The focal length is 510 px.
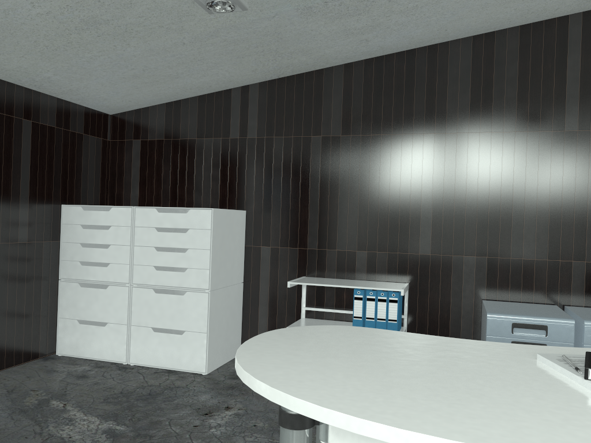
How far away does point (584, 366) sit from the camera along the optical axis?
1.28 metres

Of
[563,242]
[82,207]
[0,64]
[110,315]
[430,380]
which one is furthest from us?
[82,207]

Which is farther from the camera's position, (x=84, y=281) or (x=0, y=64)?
(x=84, y=281)

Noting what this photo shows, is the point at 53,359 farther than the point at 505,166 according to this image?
Yes

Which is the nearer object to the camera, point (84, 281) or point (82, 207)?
point (84, 281)

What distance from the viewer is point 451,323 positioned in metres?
3.66

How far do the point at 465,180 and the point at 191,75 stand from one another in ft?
7.03

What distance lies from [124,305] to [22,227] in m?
0.90

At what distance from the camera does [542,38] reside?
3526 mm

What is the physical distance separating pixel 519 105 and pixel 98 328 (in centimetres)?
344

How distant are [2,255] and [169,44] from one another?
1827 millimetres

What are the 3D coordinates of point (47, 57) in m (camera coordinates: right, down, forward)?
(-1.55, -1.02, 3.20)

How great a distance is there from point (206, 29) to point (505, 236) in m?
2.40

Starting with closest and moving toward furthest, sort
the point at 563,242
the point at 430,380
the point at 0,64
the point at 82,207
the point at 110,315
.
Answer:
1. the point at 430,380
2. the point at 0,64
3. the point at 563,242
4. the point at 110,315
5. the point at 82,207

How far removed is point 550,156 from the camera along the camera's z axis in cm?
347

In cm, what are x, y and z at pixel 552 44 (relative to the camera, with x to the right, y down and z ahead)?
(176, -121, 350)

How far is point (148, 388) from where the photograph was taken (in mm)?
3283

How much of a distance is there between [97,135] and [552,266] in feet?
12.1

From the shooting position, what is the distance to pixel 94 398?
3.08 metres

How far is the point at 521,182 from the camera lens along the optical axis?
139 inches

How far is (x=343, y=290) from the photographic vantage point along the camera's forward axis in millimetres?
3889

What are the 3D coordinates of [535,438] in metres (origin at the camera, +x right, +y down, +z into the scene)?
(0.41, 0.37, 0.88)

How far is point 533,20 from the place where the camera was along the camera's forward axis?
352 cm
